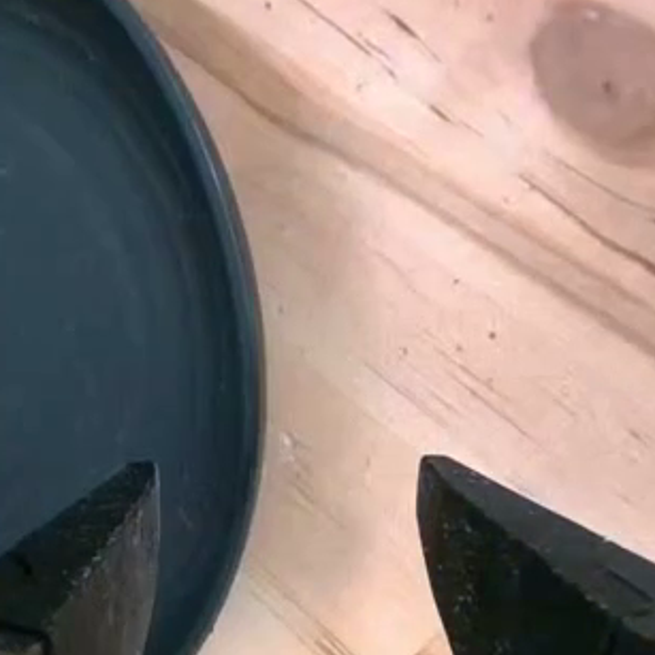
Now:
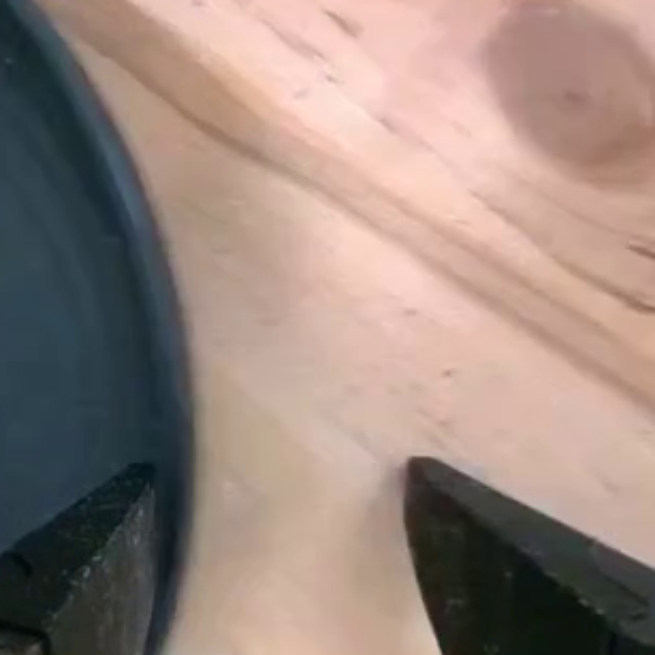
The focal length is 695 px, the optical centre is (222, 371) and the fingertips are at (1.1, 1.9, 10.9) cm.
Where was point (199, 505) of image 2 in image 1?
[260, 459]
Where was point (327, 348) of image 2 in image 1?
[378, 313]
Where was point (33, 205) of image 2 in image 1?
[106, 184]
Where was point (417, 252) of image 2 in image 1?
[463, 228]
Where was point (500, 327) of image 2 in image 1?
[537, 294]
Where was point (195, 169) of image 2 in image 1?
[258, 151]
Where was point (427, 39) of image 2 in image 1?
[477, 37]
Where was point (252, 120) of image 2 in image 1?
[314, 109]
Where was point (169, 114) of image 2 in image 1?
[236, 102]
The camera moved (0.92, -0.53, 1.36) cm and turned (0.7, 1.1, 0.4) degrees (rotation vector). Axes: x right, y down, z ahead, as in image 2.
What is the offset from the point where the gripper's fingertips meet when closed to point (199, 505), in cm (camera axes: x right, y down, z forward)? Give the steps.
Same point in image 1: (260, 459)
Lens distortion: small
Without the rotation = (260, 459) rotated by (-0.7, -1.1, -0.4) degrees = (247, 467)
Shift in x = 247 − 199 = 48 px
Pixels from centre = 247 − 222 = 25 px
Depth = (focal length × move right − pixels from centre × move ahead) / shift = (695 × 0.92 − 25 × 1.36) / 48 = (639.4 − 34) / 48 = 605.4 / 48 = 12.6 cm
Right of the camera = (x − centre x) × depth / focal length = (199 − 222) × 12.6 / 695 = -0.4 cm
Down from the camera = (y − centre y) × depth / focal length = (505 − 371) × 12.6 / 695 = 2.4 cm
From the fingertips = (right, down, depth) − fingertips = (-0.4, 2.4, 12.6) − (1.1, 1.9, 10.9) = (-1.5, 0.5, 1.7) cm
If I closed now, would that point be between the fingertips? maybe
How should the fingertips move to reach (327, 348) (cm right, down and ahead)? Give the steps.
Same point in image 1: (378, 313)
Lens distortion: small
Without the rotation = (378, 313) rotated by (-0.7, -1.1, -0.4) degrees = (364, 321)
Shift in x = 364 − 327 = 37 px
Pixels from centre = 364 − 222 = 142 px
Depth = (focal length × move right − pixels from centre × move ahead) / shift = (695 × 0.92 − 142 × 1.36) / 37 = (639.4 − 193.12) / 37 = 446.28 / 37 = 12.1 cm
Right of the camera = (x − centre x) × depth / focal length = (327 − 222) × 12.1 / 695 = 1.8 cm
Down from the camera = (y − centre y) × depth / focal length = (348 − 371) × 12.1 / 695 = -0.4 cm
From the fingertips = (right, down, depth) − fingertips = (1.8, -0.4, 12.1) − (1.1, 1.9, 10.9) = (0.7, -2.3, 1.2) cm
If I closed now, would that point be between the fingertips? no
